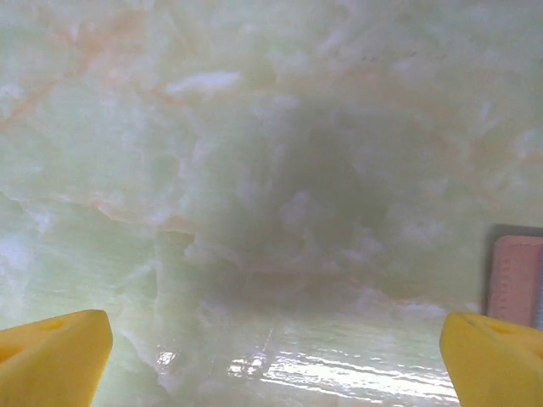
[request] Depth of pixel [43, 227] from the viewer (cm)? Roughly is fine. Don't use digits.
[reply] Thirteen centimetres
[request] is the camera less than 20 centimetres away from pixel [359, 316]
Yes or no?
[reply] Yes
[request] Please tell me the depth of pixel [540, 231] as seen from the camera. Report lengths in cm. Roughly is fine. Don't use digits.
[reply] Thirteen centimetres
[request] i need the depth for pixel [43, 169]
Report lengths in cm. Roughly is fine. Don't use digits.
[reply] Thirteen centimetres
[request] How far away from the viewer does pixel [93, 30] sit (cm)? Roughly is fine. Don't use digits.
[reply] Thirteen centimetres
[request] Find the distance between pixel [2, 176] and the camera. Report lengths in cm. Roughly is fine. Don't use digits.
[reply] Thirteen centimetres
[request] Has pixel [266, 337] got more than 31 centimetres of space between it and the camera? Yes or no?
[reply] No
